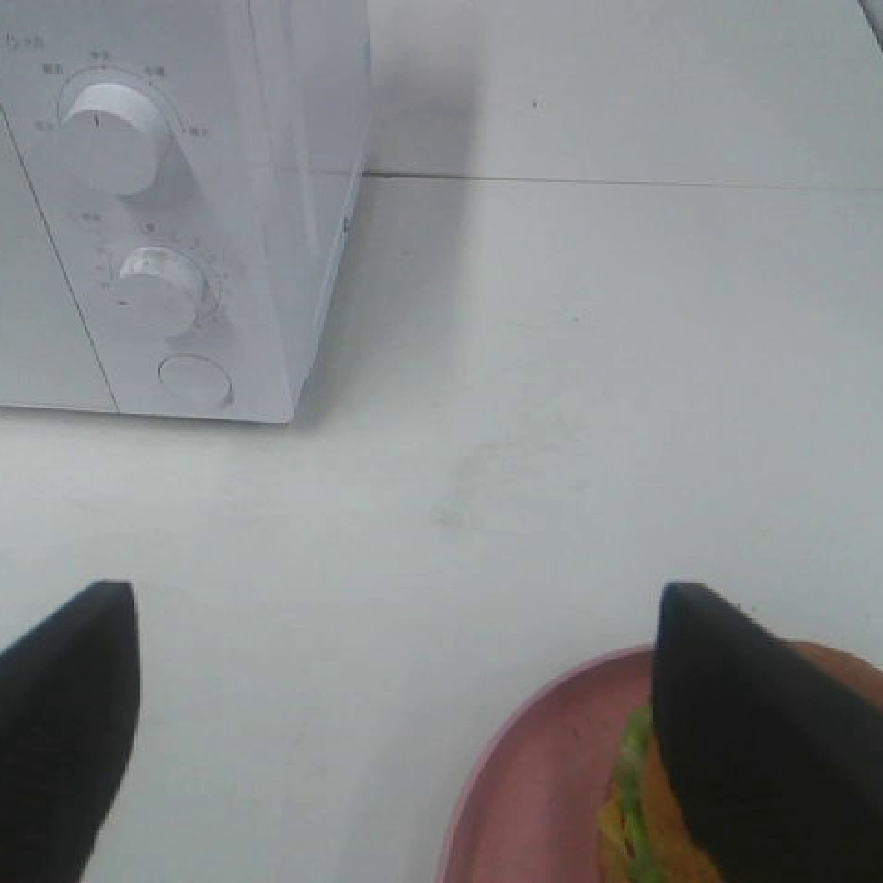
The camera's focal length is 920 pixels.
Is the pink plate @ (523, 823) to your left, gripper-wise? no
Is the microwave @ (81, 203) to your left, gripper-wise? yes
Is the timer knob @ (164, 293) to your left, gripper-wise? yes
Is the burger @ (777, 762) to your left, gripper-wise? no
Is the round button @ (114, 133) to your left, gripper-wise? yes
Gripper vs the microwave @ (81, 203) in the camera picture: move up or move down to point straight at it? Camera frame says up.
